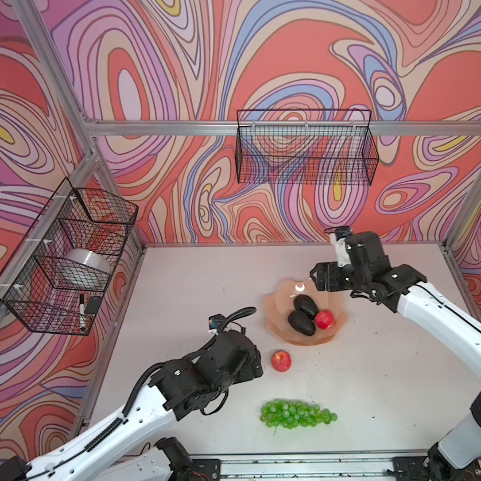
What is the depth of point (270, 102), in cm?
89.7
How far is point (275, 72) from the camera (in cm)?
84.2
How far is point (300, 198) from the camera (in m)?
1.14
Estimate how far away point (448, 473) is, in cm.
65.8
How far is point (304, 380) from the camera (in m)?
0.91
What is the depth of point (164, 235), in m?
1.24
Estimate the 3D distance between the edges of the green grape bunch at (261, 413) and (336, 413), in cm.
19.5
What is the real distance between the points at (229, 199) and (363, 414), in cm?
78.9
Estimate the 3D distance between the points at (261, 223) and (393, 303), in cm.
72.5
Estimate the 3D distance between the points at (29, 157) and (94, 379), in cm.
60.7
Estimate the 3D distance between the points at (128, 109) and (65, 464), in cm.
86.2
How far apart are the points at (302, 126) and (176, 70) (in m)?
0.35
